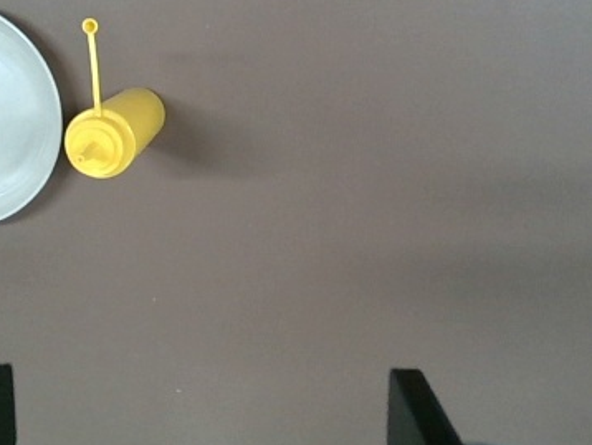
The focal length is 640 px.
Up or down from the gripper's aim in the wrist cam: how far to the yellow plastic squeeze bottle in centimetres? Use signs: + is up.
+4.1
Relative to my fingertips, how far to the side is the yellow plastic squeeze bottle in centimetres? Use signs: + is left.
+7.7
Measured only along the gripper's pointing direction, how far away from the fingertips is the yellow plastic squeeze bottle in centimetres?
25.2
